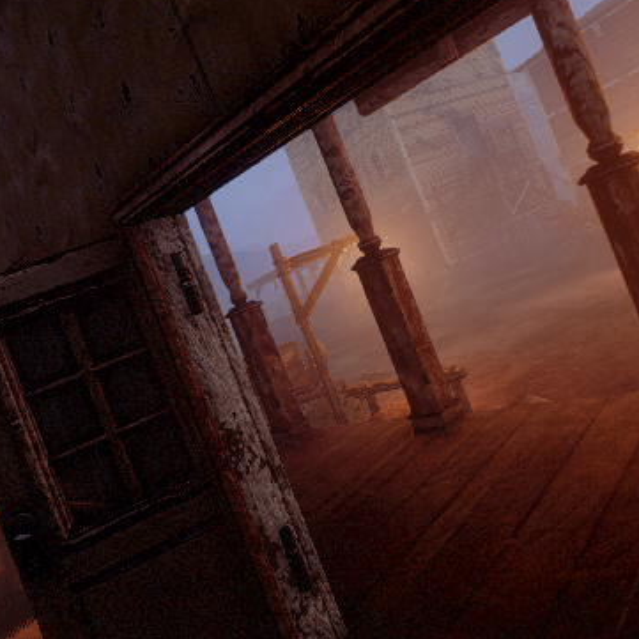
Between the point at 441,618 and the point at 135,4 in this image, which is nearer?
the point at 135,4

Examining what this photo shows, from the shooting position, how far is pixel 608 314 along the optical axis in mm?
11126

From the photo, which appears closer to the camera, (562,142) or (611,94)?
(611,94)

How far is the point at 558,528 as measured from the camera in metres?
3.11

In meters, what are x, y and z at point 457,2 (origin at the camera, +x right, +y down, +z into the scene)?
(0.35, -0.81, 1.43)

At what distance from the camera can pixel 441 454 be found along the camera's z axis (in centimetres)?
467

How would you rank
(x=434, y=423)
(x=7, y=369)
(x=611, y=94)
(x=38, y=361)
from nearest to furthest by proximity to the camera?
(x=7, y=369)
(x=38, y=361)
(x=434, y=423)
(x=611, y=94)

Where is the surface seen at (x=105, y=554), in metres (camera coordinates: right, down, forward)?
(-0.94, 1.02, 2.47)

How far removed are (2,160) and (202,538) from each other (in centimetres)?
251

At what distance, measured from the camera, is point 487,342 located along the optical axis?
12546 mm

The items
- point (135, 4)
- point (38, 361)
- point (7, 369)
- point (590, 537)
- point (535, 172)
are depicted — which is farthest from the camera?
point (535, 172)

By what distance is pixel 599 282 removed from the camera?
1435 cm

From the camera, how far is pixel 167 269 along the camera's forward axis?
8.34 feet

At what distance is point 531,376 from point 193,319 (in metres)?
7.71

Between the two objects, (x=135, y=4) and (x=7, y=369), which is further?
(x=7, y=369)

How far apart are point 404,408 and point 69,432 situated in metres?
5.18

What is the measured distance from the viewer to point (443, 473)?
14.0 feet

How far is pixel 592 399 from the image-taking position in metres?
4.63

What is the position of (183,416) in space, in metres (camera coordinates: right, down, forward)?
(-0.64, 0.44, 2.60)

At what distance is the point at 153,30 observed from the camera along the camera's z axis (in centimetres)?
210

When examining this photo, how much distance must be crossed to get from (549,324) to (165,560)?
10982mm

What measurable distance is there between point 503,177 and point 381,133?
6.56 metres

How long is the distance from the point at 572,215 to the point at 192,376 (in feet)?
62.7
